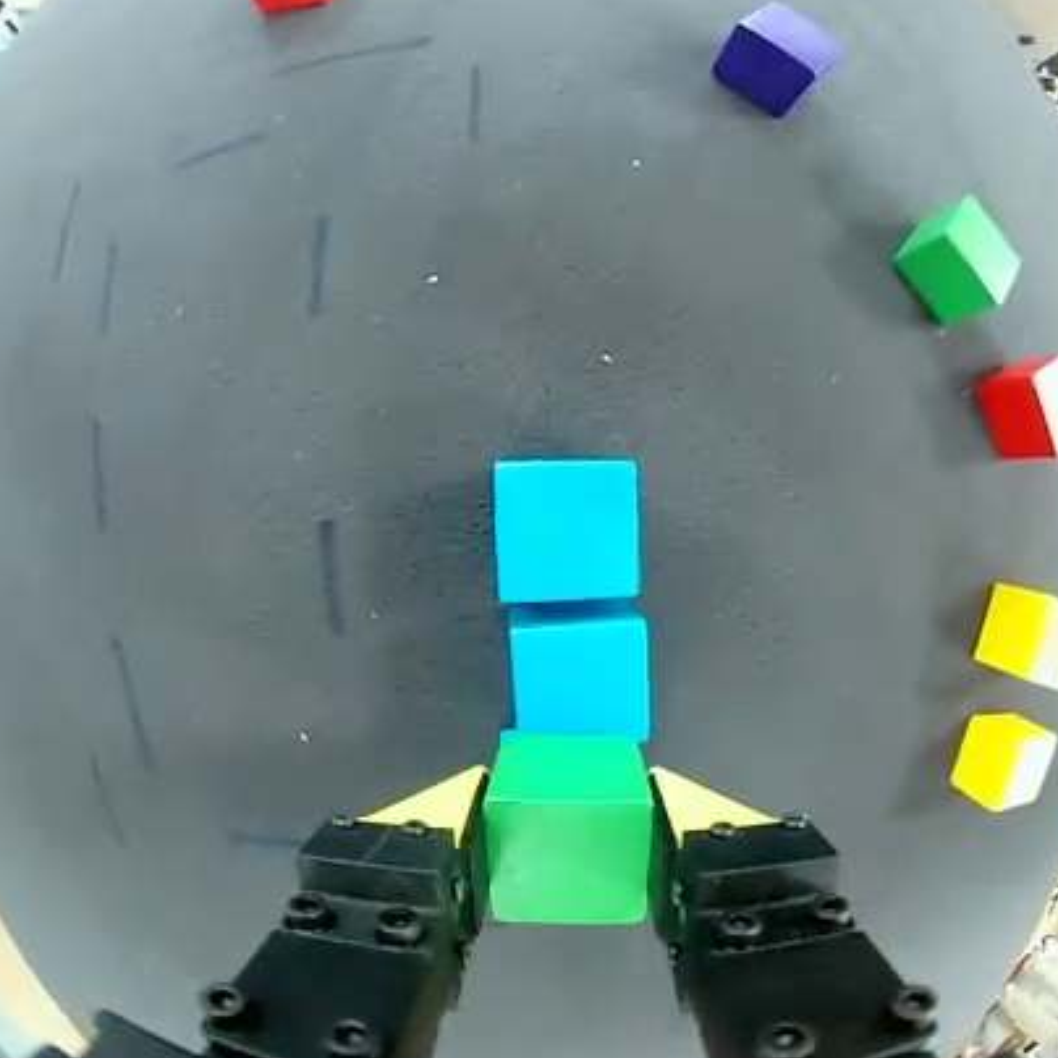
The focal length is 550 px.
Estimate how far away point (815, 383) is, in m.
0.147
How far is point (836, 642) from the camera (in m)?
0.158
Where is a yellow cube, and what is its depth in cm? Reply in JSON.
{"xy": [1027, 640], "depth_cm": 13.9}
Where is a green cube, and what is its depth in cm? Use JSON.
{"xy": [569, 802], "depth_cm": 8.8}
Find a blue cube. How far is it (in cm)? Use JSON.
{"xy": [569, 514], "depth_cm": 11.4}
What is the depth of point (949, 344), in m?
0.150
